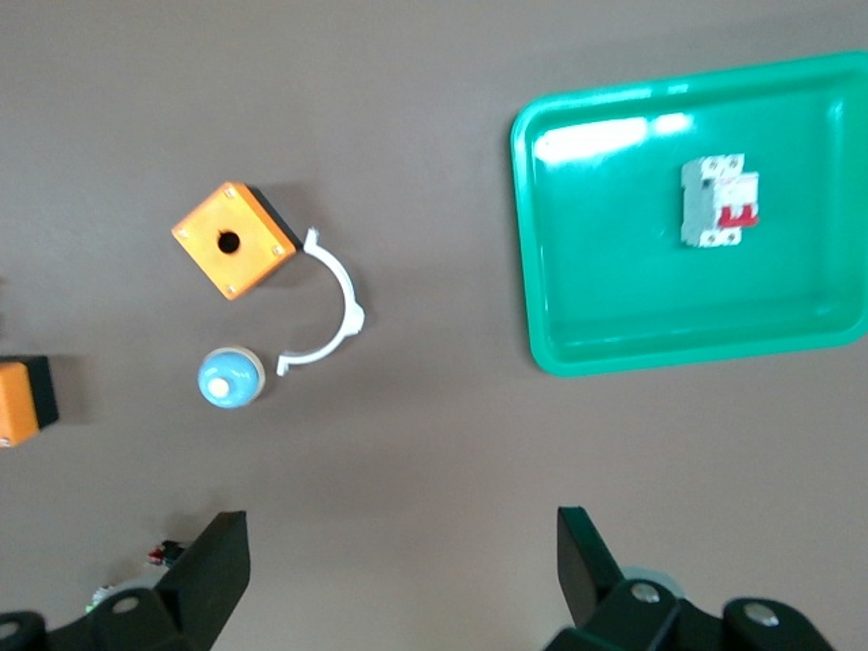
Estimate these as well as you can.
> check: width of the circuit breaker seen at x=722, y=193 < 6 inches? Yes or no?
Yes
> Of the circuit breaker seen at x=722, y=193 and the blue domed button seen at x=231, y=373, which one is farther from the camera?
The blue domed button
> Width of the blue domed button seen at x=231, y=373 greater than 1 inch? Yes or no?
Yes
